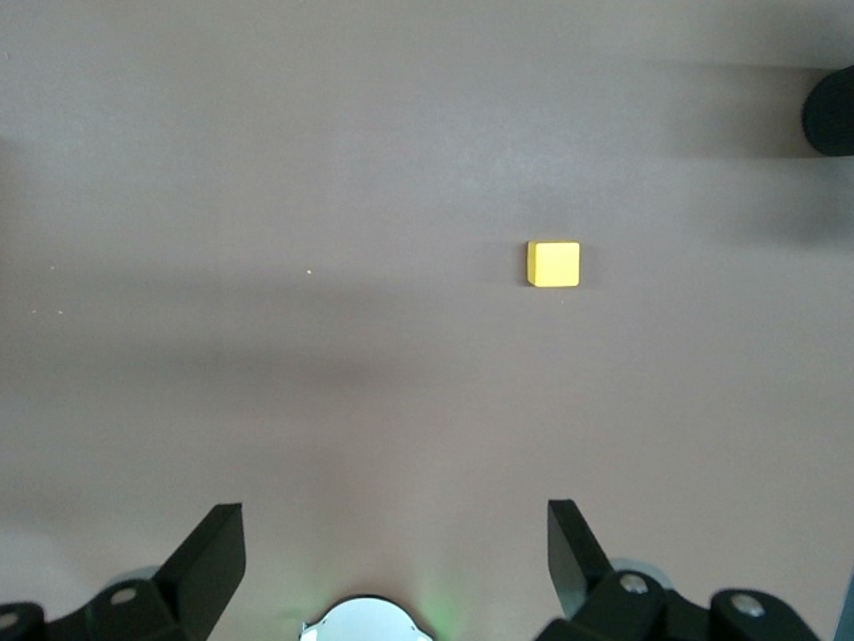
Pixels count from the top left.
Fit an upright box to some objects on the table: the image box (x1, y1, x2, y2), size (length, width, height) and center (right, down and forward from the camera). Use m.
- yellow cube: [527, 240, 580, 287]; [0.055, 0.049, 0.045]; [0.147, -0.069, 0.609] m

